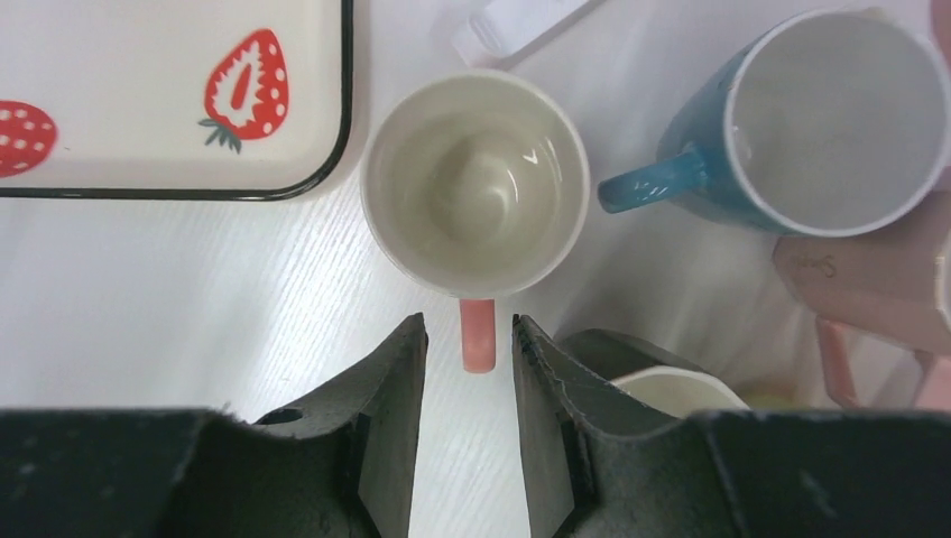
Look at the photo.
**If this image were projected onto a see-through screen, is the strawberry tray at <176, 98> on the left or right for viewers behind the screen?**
right

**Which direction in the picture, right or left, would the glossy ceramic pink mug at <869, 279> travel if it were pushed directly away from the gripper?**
right

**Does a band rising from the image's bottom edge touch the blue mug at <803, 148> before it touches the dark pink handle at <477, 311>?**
no

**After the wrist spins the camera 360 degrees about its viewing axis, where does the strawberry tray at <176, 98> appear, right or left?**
left

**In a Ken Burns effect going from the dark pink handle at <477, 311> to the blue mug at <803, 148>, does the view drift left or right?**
right

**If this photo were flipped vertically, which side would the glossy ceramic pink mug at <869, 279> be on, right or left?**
right

